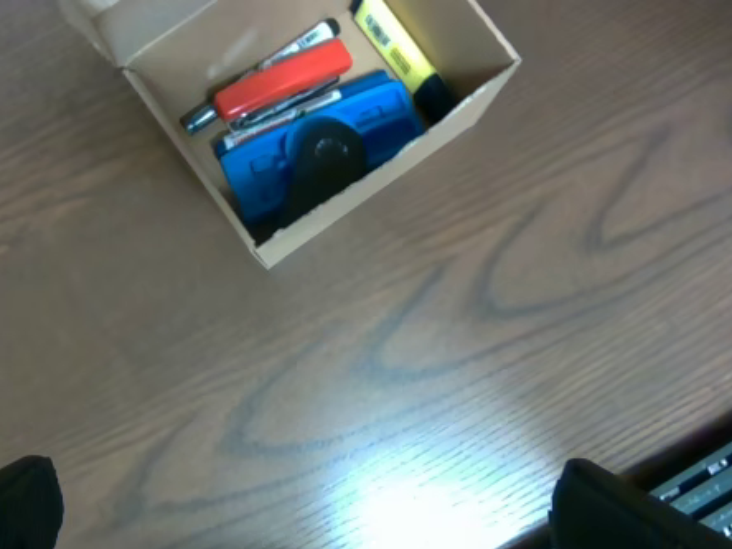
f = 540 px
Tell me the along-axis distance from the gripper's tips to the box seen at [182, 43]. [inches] 11.3 in
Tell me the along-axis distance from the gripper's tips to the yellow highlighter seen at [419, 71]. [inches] 13.7 in
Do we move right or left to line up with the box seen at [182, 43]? left
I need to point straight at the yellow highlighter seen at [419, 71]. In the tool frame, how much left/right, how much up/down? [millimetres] right by 86 mm and up by 49 mm
